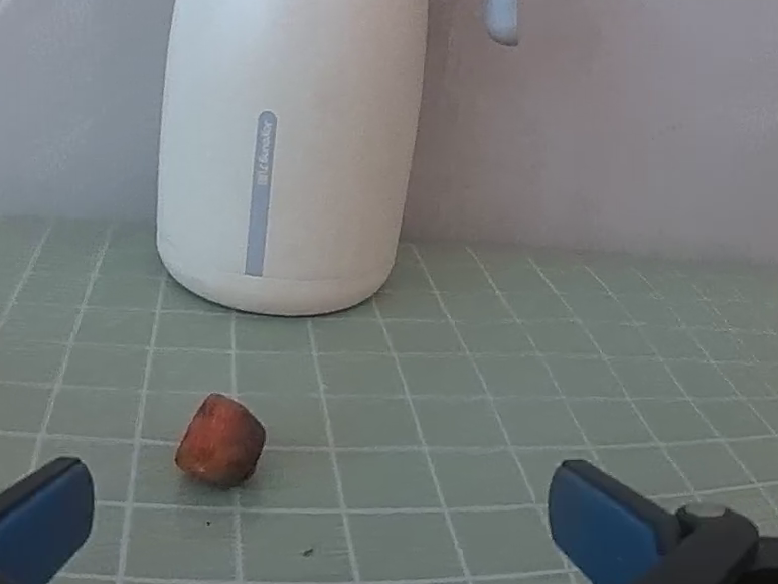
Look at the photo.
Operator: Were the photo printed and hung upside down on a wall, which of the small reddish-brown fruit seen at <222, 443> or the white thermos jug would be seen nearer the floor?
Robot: the white thermos jug
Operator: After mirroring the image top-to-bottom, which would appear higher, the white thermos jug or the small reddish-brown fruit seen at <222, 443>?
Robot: the small reddish-brown fruit
